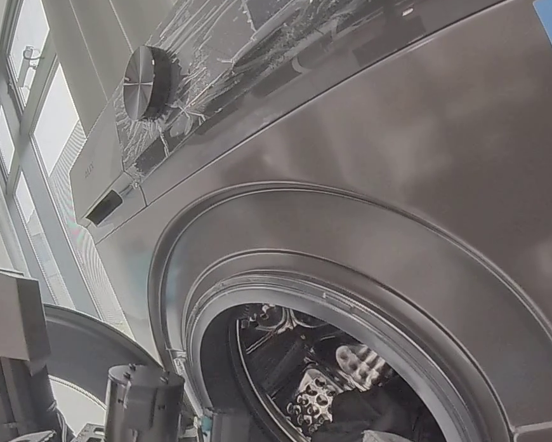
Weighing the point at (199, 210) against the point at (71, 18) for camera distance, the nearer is the point at (199, 210).
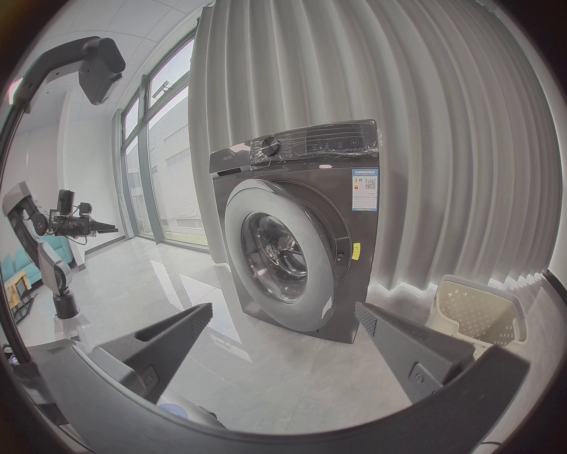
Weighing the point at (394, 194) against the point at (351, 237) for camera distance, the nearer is the point at (351, 237).
